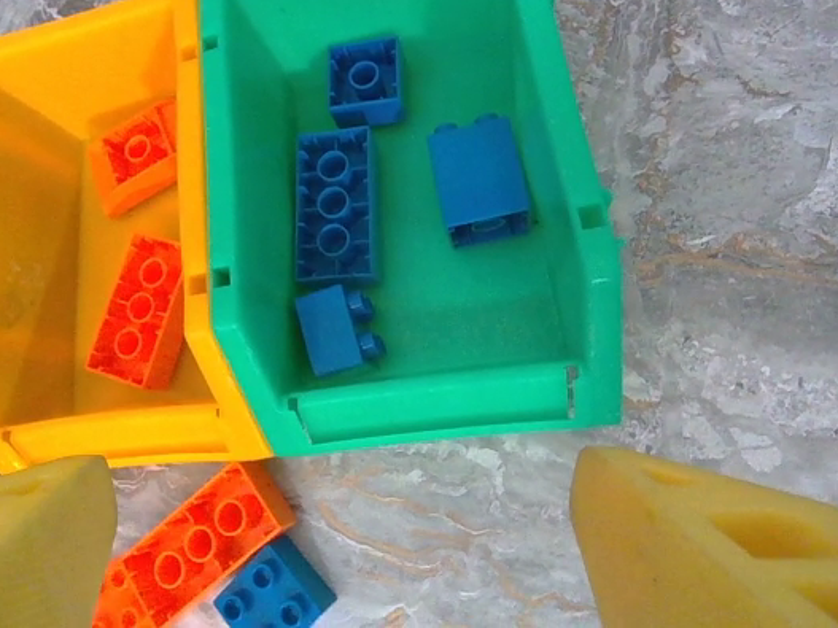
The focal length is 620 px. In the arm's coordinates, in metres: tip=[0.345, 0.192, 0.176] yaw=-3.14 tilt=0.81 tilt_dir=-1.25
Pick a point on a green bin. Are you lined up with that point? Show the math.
Green bin: at (430, 406)
Spot straight below the gripper: (471, 461)
Gap right in the picture ≈ -0.008 m
Gap up in the picture ≈ 0.018 m
Picture right, in the arm's axes = (cos(yaw), sin(yaw)) = (cos(-3.14), sin(-3.14)) = (-1.000, -0.002)
Picture up, in the arm's axes = (-sin(yaw), cos(yaw)) = (0.002, -1.000)
Move = gap right · picture right + gap up · picture up = -0.008 · (-1.000, -0.002) + 0.018 · (0.002, -1.000) = (0.008, -0.018) m
Target = tip + move = (0.345, 0.192) + (0.008, -0.018) = (0.353, 0.174) m
Distance to move = √(0.008² + (-0.018)²) = 0.01970 m
Lined up (within 0.02 m)? 0.01970 < 0.02, so yes
